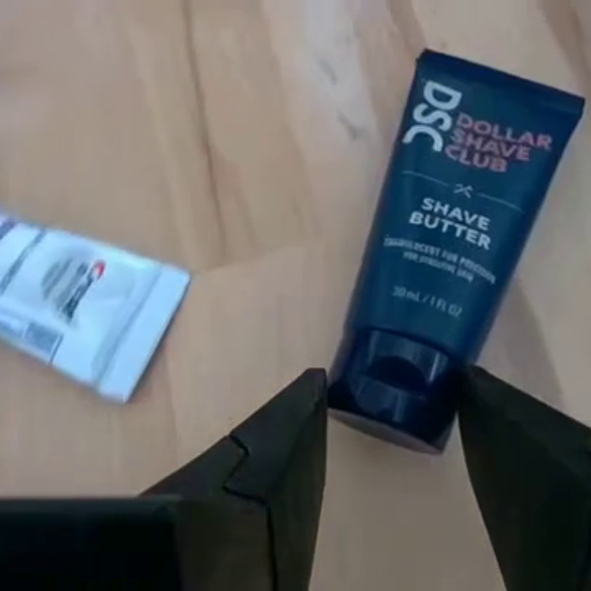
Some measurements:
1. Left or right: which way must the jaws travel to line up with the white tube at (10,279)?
Left.
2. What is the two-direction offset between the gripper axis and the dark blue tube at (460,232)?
1.6 cm to the right and 2.9 cm up.
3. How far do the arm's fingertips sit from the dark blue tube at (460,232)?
Approximately 3.7 cm.
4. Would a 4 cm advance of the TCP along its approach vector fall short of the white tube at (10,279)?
No.
